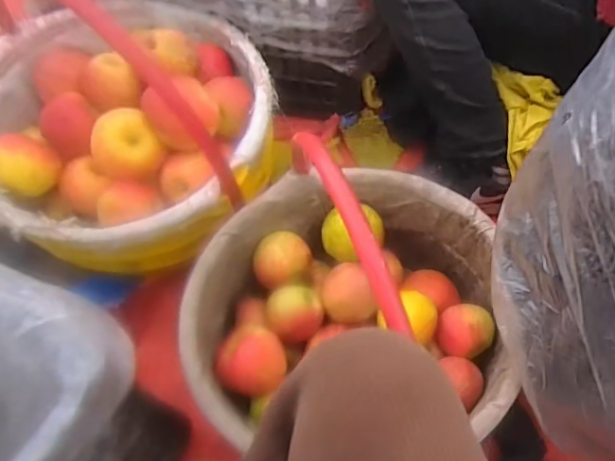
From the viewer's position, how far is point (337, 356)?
35.4cm

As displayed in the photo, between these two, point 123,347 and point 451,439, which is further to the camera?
point 123,347

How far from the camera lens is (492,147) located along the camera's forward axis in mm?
792

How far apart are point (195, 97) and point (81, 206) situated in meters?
0.20

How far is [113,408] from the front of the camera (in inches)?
21.46

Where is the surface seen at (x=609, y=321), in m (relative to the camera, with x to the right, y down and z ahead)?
(0.251, 0.075, 0.419)

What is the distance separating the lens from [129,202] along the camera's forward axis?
2.466 ft

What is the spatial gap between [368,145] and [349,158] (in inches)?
1.54

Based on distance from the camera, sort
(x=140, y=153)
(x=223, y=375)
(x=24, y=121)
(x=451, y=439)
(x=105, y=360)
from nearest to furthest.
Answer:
(x=451, y=439) → (x=105, y=360) → (x=223, y=375) → (x=140, y=153) → (x=24, y=121)

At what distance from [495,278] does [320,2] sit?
470mm

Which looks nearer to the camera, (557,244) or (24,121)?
(557,244)

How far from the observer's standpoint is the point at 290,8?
818 mm

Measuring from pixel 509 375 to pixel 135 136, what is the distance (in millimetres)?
524

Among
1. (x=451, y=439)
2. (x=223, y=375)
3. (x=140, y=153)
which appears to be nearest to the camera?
(x=451, y=439)

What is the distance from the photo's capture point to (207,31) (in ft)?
2.85

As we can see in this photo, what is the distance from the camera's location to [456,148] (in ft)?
2.67

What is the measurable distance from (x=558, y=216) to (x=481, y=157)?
36.6 centimetres

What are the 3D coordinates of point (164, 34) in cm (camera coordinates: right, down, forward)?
(-16.9, -24.1, 76.0)

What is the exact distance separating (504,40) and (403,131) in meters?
0.23

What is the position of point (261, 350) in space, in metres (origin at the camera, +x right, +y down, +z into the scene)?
(-0.048, 0.140, 0.650)

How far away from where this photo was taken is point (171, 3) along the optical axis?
0.84 meters

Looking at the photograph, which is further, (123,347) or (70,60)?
(70,60)

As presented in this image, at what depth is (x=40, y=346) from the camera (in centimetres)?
52.4
